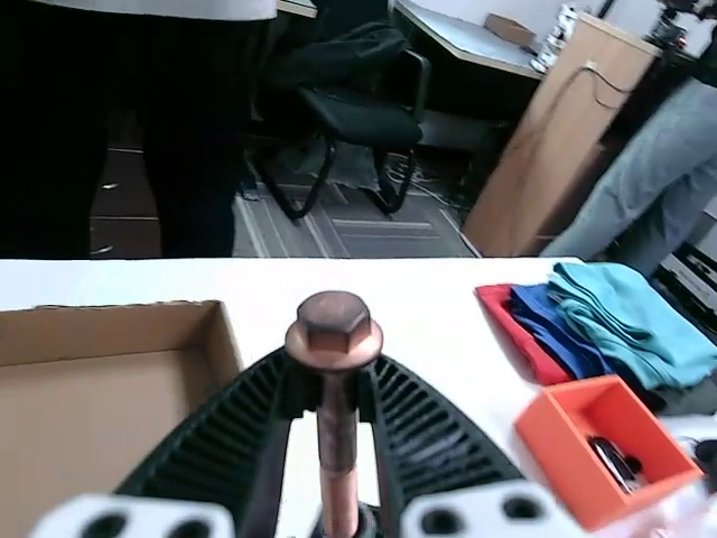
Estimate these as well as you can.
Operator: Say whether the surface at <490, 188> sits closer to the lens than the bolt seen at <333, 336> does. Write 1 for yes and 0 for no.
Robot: 0
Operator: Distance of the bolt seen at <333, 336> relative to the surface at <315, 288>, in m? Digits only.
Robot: 0.413
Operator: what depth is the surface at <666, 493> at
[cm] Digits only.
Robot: 39.9
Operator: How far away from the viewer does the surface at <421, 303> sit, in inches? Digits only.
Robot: 22.0
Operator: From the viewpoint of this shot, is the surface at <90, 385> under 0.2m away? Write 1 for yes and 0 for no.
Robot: 0
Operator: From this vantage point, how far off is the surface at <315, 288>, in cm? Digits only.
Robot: 52.4
